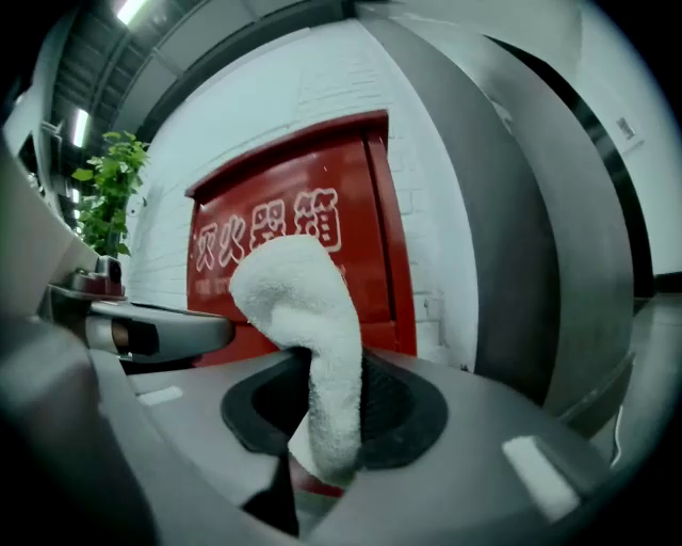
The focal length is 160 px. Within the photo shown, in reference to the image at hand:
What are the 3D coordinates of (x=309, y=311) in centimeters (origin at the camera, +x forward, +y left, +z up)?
(8.5, 1.6, -2.6)

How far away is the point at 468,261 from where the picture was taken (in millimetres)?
321

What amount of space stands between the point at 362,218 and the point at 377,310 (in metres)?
0.091

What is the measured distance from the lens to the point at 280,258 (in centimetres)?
8.7

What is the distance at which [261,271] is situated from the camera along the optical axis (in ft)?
0.283

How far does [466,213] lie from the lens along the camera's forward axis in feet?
0.988

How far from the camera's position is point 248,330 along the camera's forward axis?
173 mm

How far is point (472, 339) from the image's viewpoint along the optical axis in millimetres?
297

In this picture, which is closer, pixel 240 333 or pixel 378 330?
pixel 378 330

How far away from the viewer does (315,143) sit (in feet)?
0.593

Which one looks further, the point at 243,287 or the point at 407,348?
the point at 407,348

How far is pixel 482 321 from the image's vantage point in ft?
0.849

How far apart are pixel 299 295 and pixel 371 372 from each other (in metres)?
0.058

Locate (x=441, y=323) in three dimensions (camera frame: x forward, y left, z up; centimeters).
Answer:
(32.3, -23.8, -13.7)

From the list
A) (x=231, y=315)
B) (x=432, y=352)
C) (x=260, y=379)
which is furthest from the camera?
(x=432, y=352)

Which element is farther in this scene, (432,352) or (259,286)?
(432,352)

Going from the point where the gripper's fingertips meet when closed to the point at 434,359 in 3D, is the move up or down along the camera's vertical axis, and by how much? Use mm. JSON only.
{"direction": "down", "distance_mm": 173}

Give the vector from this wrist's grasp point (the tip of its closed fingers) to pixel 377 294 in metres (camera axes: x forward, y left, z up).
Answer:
(0.039, -0.043, 0.025)

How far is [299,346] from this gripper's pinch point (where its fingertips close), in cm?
2.7

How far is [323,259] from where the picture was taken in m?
0.094

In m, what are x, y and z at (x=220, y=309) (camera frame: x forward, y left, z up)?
(0.184, 0.161, -0.061)

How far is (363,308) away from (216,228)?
234mm

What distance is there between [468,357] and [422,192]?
429mm

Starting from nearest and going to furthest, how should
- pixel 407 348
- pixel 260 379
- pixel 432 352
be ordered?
pixel 260 379, pixel 407 348, pixel 432 352

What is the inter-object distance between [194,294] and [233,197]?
0.164 metres

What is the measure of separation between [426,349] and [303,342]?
1.198 ft

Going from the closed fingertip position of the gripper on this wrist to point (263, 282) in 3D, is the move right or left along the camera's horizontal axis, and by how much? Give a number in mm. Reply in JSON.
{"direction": "left", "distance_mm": 36}
